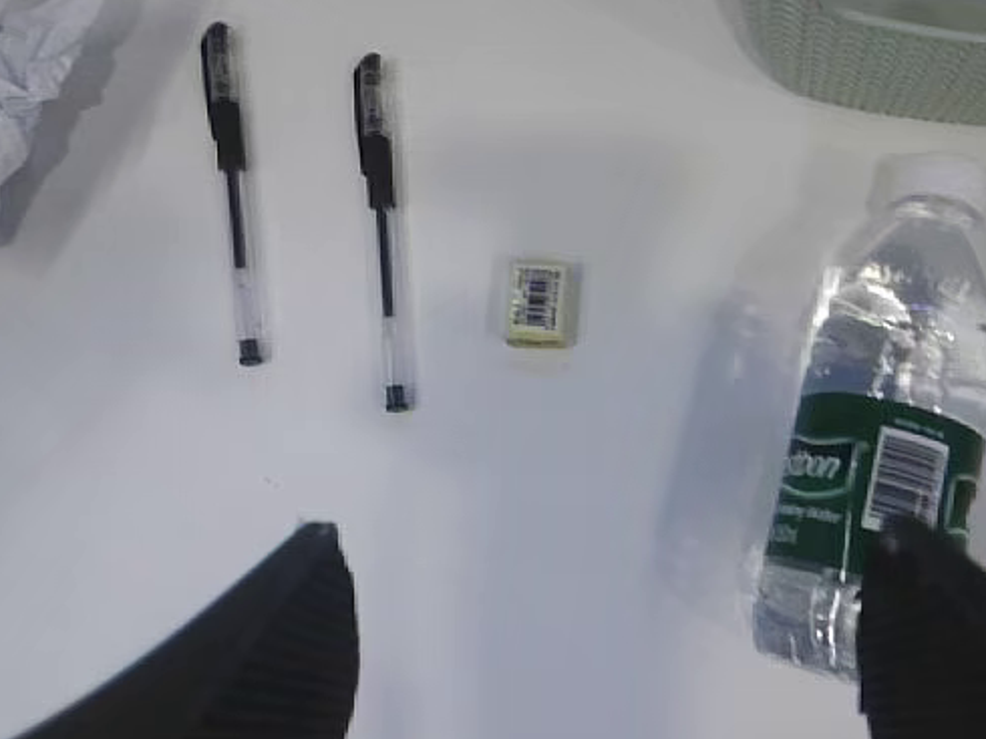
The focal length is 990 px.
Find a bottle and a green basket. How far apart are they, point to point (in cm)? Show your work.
Bottle: pixel (902, 363), depth ≈ 31.0 cm
Green basket: pixel (930, 7), depth ≈ 30.3 cm
Gap across the image ≈ 10.9 cm
Depth gap = 31.0 - 30.3 = 0.7 cm
Straight-line distance = √(gap across the image² + depth gap²) = √(10.9² + 0.7²) = 10.9 cm
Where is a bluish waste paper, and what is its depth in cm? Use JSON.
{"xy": [23, 35], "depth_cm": 39.2}
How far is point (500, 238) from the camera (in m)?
0.391
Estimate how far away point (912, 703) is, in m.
0.102
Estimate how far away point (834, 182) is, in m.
0.386
